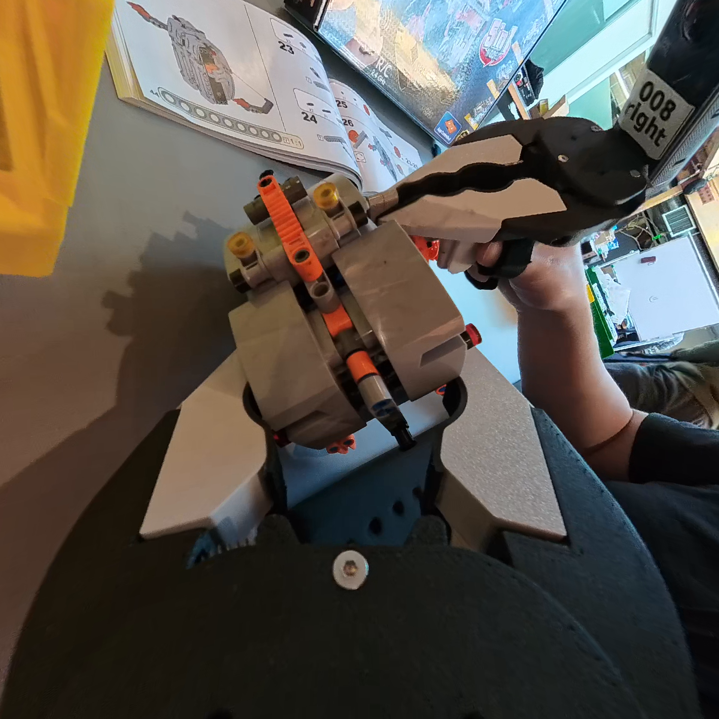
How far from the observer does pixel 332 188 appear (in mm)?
93

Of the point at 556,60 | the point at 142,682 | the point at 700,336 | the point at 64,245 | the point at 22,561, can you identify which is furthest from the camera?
the point at 556,60

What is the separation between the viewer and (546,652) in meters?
0.042

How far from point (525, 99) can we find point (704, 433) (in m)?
3.262

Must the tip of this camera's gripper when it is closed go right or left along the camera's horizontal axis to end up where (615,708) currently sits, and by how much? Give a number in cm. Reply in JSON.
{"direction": "right", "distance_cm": 3.2}

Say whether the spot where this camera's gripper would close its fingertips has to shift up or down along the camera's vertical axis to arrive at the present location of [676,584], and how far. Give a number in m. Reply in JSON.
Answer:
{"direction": "down", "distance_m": 0.154}

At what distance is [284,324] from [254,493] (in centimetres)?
4.8

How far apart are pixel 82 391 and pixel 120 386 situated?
1.1 cm

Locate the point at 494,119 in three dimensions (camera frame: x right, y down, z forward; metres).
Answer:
(1.807, -3.219, 4.049)

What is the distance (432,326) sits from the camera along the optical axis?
83mm

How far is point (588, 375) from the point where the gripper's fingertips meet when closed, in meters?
0.272

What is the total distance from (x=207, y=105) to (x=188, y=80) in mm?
15

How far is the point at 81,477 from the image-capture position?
102 millimetres

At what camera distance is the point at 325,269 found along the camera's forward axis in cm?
10.0

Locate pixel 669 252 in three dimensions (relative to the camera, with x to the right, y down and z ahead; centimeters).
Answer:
(306.9, -106.0, 299.1)

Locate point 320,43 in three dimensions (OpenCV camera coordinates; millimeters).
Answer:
(-41, -331, 317)

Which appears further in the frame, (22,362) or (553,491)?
(22,362)

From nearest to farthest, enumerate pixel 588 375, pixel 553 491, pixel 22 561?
pixel 553 491, pixel 22 561, pixel 588 375

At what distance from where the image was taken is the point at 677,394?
0.957 metres

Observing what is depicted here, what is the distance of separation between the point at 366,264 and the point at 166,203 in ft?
0.408

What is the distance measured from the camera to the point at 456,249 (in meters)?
0.191

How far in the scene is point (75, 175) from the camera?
0.067 m

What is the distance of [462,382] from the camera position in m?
0.098

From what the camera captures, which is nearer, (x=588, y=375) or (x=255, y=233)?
(x=255, y=233)

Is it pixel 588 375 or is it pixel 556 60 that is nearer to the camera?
pixel 588 375

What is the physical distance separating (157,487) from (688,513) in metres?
0.348

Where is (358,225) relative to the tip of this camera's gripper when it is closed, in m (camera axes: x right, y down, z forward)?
(0.000, -0.029, -0.055)
